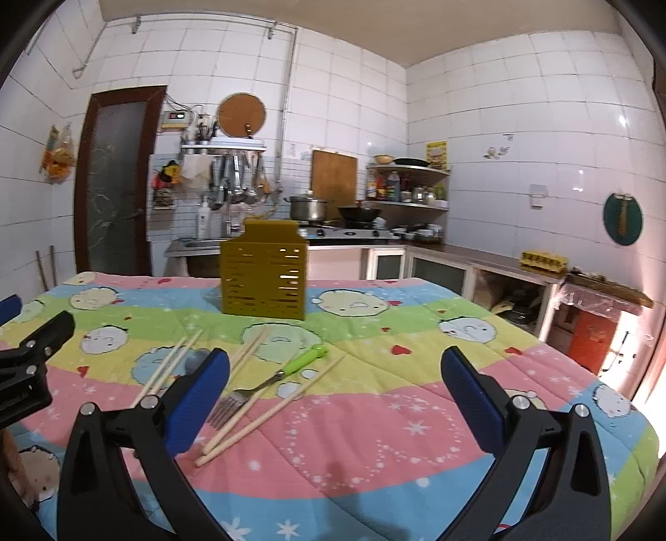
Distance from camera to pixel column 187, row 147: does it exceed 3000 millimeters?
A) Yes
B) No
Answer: B
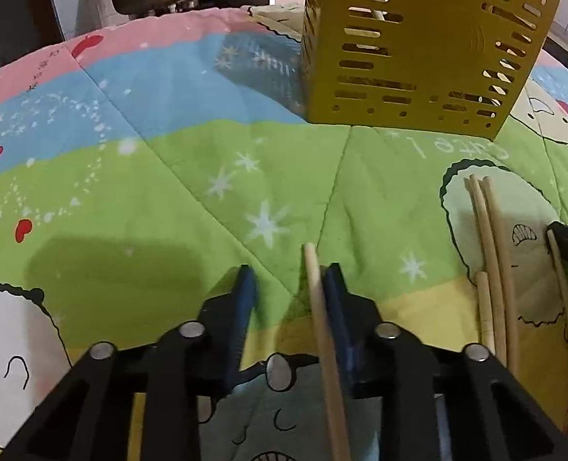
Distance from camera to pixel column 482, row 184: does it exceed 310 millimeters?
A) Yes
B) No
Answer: B
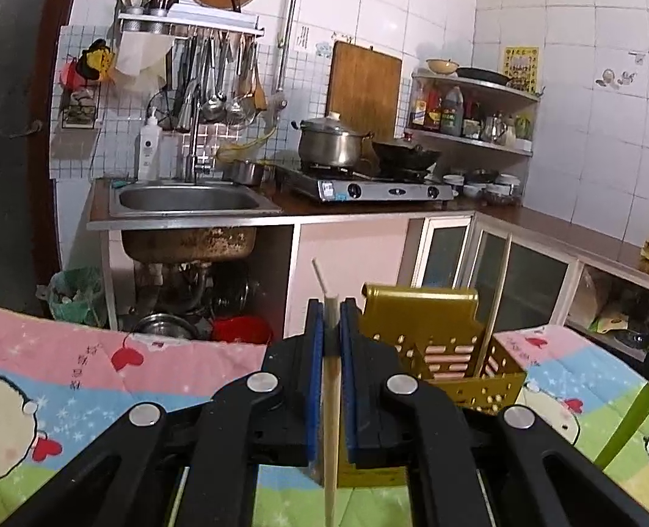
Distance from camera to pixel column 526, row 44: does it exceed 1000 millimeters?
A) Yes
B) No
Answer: A
